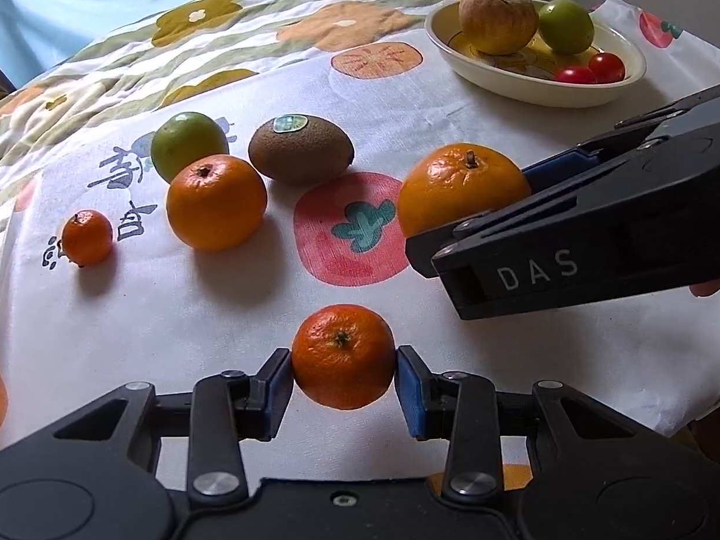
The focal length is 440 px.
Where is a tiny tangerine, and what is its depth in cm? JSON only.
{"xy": [344, 345], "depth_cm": 13.5}
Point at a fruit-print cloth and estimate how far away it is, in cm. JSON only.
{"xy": [165, 314], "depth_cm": 22.3}
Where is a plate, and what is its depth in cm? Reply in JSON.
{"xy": [519, 77], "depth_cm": 26.5}
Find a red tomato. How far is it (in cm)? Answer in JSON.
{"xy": [574, 74], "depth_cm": 27.5}
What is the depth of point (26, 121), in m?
0.804
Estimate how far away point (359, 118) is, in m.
0.310
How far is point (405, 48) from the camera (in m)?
0.378
